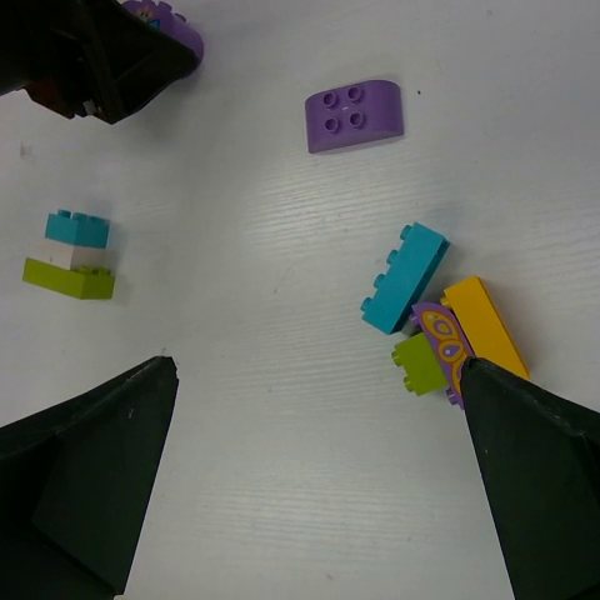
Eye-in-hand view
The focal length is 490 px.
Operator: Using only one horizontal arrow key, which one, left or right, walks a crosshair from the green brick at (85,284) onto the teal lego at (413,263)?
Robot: right
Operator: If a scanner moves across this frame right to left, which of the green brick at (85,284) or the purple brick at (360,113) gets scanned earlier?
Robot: the purple brick
